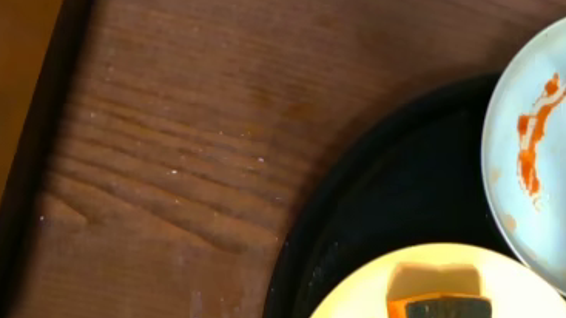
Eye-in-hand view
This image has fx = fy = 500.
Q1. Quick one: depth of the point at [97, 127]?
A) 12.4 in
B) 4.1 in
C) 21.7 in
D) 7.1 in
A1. A) 12.4 in

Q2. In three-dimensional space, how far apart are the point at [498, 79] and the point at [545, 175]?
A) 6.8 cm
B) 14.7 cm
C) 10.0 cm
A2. A) 6.8 cm

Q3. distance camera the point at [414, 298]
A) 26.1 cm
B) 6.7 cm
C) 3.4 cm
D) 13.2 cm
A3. A) 26.1 cm

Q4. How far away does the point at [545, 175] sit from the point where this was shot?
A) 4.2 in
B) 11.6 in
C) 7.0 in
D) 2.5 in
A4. B) 11.6 in

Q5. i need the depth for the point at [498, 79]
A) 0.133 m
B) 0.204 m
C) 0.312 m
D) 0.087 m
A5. C) 0.312 m

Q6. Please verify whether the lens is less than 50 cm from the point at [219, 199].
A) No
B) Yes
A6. B) Yes

